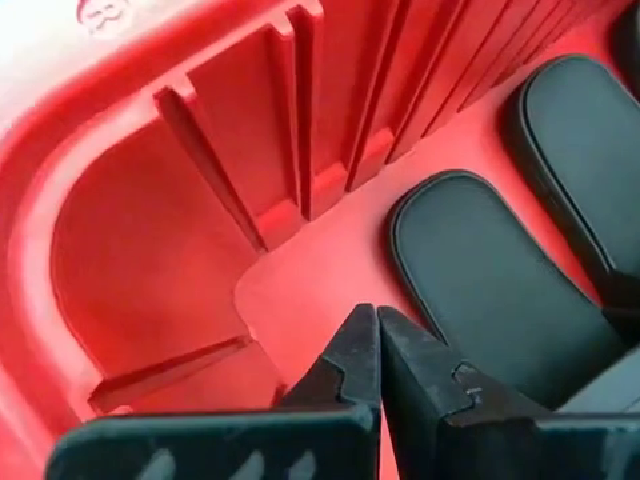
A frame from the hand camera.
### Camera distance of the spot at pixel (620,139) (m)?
That's 0.263 m.

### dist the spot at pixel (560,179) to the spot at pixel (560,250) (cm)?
The distance is about 4.6 cm.

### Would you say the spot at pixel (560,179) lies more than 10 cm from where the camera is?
Yes

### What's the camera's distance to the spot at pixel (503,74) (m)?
0.272 m, roughly.

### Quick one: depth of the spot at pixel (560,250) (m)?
About 0.271 m from the camera.

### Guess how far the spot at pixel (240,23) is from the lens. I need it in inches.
Looks like 3.4 in.

